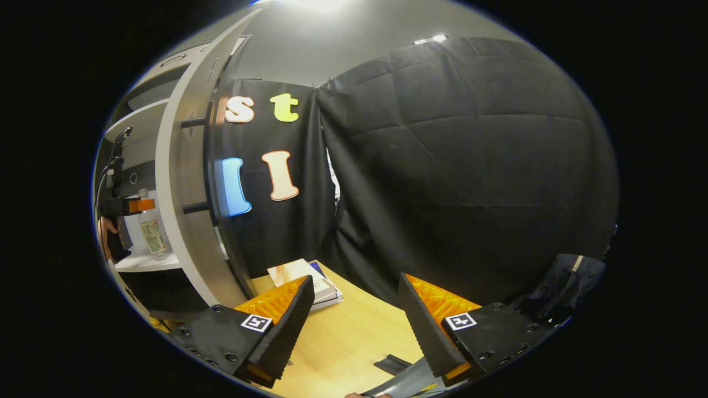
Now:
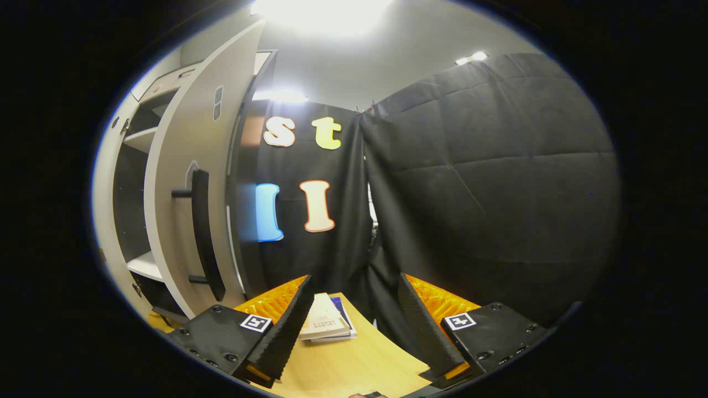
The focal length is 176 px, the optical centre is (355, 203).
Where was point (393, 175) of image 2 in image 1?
[350, 140]
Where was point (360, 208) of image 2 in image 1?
[322, 173]
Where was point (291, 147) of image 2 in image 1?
[250, 122]
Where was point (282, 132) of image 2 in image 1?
[242, 110]
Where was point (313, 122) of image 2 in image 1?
[271, 99]
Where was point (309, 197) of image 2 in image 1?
[272, 167]
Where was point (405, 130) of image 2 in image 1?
[360, 99]
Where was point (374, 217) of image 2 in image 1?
[335, 180]
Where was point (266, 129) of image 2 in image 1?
[227, 108]
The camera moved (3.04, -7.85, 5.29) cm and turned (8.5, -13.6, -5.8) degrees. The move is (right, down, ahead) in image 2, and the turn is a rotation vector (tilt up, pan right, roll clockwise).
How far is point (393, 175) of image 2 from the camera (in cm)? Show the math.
Match in image 1: (350, 140)
Lens distortion: too large to triangulate
Estimated depth: about 85.4 cm
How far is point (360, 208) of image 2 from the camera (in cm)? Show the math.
Match in image 1: (322, 173)
Lens distortion: small
Without the rotation = (322, 173) rotated by (-8.5, 13.6, 5.8) degrees = (366, 199)
Disparity in y = 199 - 208 = -9 px, too small to triangulate
Estimated depth: about 103.9 cm
